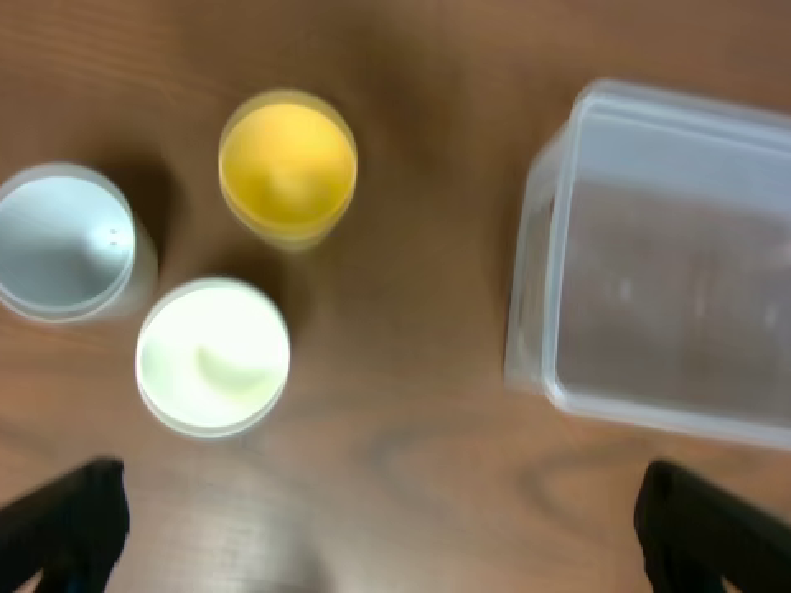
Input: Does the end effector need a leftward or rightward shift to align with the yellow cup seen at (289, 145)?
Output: Left.
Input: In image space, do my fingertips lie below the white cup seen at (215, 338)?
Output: Yes.
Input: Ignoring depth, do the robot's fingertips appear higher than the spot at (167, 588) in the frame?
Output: Yes.
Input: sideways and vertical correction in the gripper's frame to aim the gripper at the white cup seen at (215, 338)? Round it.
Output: It's 10 centimetres left and 10 centimetres down.
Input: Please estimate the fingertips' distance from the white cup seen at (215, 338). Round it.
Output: 27 centimetres.
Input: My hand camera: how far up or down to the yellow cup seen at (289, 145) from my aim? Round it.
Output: Up: 1 centimetre.
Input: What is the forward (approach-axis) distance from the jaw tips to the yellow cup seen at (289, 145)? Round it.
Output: 27 centimetres.
